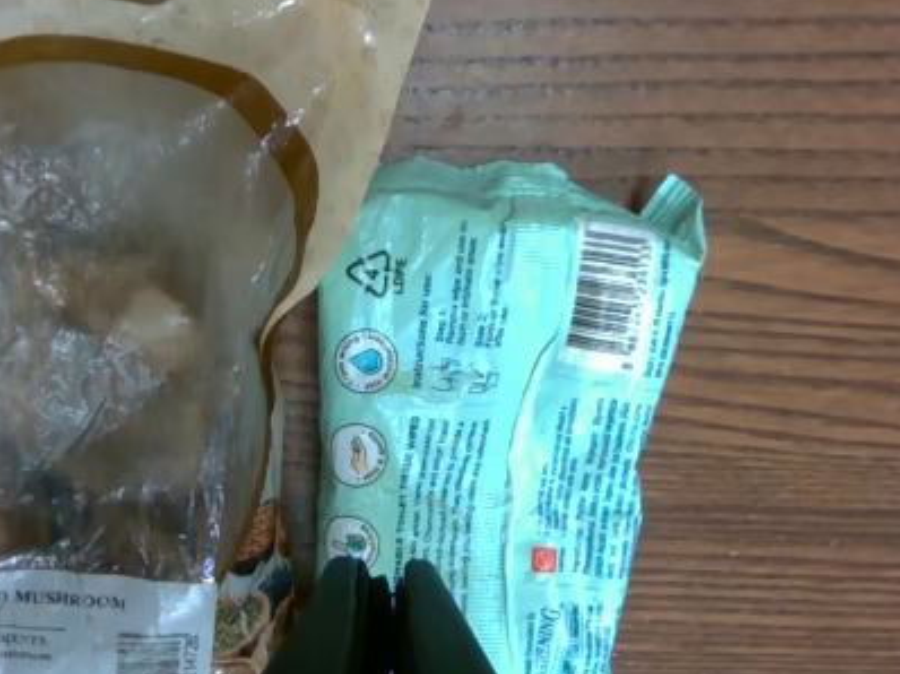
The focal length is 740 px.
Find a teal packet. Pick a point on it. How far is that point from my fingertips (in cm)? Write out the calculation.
Where the fingertips would meet: at (372, 596), depth ≈ 9.5 cm
Teal packet: at (505, 290), depth ≈ 14.5 cm
Forward = object depth - fingertip depth = 14.5 - 9.5 = 5.0 cm
Right of the fingertips ≈ 2.6 cm
Down from the fingertips ≈ -4.3 cm
Total distance = sqrt(forward^2 + right^2 + down^2) = sqrt(5.0^2 + 2.6^2 + (-4.3)^2) = 7.1 cm
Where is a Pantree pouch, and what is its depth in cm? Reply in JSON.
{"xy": [19, 132], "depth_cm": 11.9}
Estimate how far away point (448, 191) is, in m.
0.149
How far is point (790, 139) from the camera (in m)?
0.168
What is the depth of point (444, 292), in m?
0.145
